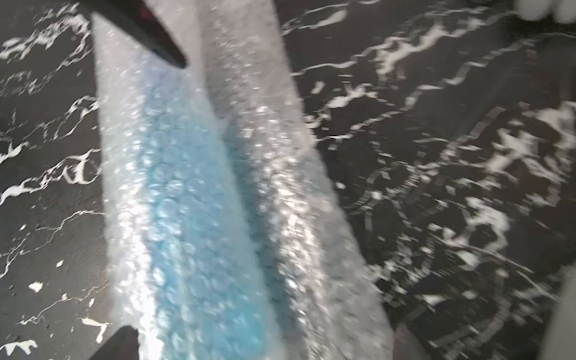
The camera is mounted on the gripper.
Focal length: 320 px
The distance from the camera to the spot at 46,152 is 24.6 centimetres.
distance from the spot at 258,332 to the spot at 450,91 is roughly 20.4 centimetres
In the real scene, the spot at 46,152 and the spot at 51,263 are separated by 8.4 centimetres, point to point.
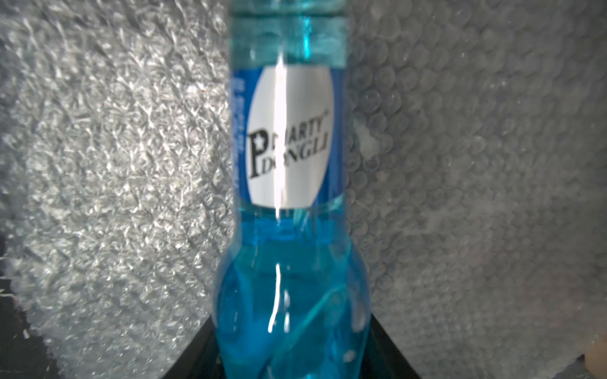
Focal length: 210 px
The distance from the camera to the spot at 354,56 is 10.6 centimetres.
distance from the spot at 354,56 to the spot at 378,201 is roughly 7.7 centimetres
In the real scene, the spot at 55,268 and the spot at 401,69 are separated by 21.2 centimetres, point to point.
